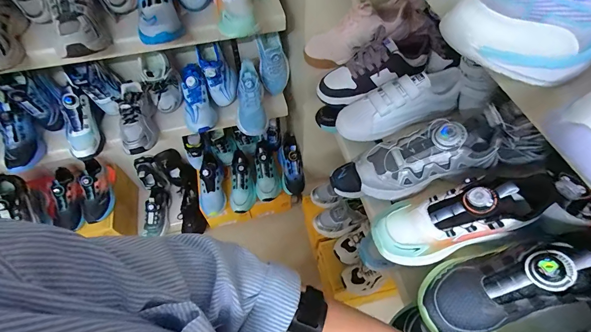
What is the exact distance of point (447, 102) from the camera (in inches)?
22.41

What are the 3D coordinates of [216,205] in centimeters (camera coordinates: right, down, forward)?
(-31.2, 15.8, 119.6)

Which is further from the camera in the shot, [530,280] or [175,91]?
[175,91]

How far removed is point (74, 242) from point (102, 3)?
0.730m

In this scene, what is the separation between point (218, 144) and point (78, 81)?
19.45 inches

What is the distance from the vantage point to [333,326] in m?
0.328

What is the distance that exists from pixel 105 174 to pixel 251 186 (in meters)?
0.576

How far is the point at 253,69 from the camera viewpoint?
0.942 metres

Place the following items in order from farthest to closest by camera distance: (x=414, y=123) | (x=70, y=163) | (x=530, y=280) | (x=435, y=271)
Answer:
(x=70, y=163) → (x=414, y=123) → (x=435, y=271) → (x=530, y=280)

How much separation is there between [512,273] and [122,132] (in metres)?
0.968

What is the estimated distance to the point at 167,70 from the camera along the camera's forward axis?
89.4 centimetres

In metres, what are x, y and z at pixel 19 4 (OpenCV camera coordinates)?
(-0.607, -0.356, 0.661)

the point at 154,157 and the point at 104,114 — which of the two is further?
the point at 154,157

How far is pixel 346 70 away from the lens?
59.2cm

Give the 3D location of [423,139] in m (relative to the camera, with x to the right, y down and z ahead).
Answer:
(0.197, -0.041, 0.466)

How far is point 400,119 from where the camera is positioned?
554mm

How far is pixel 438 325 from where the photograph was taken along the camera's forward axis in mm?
376

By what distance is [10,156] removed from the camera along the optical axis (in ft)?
2.712

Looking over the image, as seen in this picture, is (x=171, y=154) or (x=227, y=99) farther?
(x=171, y=154)

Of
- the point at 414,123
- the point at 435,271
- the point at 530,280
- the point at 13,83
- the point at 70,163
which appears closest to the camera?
the point at 530,280

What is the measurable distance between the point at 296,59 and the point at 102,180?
2.898ft

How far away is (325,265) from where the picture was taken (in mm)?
1094

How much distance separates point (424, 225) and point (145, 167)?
1.228 m
